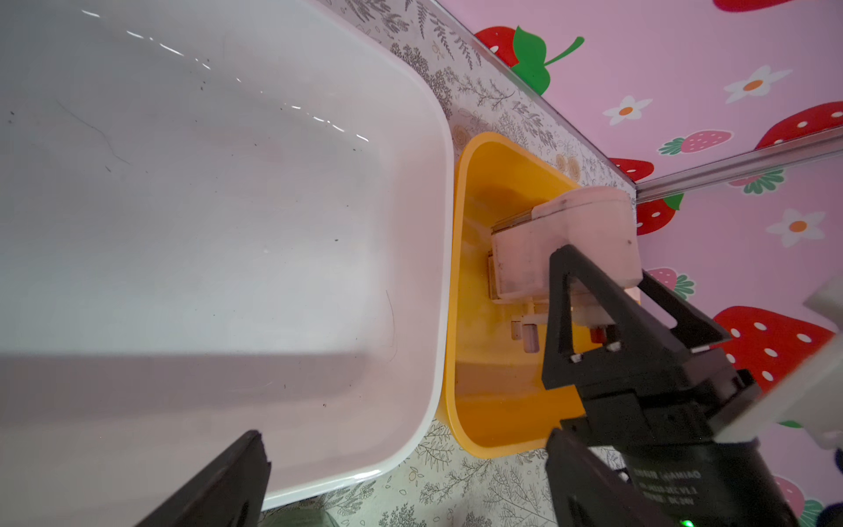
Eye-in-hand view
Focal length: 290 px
From the end effector fingertips to the white tray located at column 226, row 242 it is 173 millimetres.
